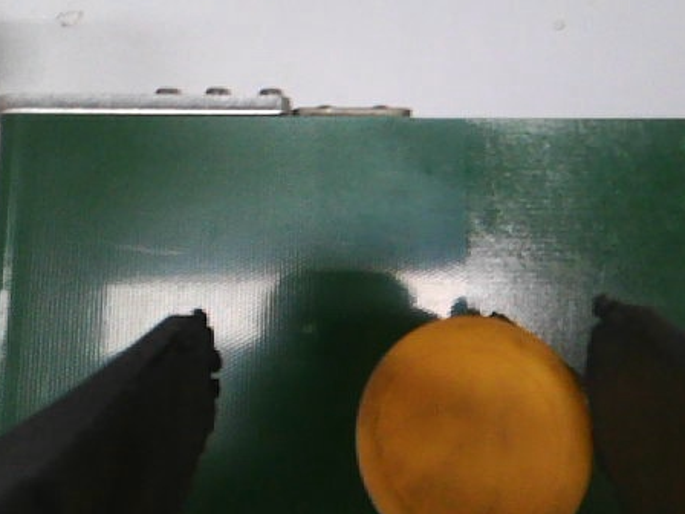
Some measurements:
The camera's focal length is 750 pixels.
Question: Which is nearest the camera out of the point at (29, 17) and the point at (376, 439)?
Answer: The point at (376, 439).

Question: Which is nearest the camera out of the point at (655, 199) and the point at (48, 507)?
Answer: The point at (48, 507).

Question: how far is the point at (324, 291) from the point at (29, 17) in real life
Use inches.
Answer: Around 6.4 inches.

Question: Tell me if the point at (324, 291) is nearer to the camera than 6 inches. Yes or no?
Answer: No.

